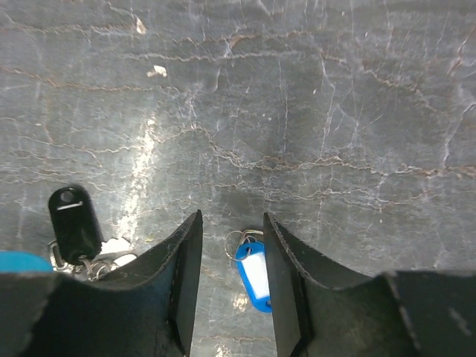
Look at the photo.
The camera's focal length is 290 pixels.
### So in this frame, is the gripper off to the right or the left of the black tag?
right

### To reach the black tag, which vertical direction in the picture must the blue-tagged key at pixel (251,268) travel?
up

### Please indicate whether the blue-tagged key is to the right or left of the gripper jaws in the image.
right

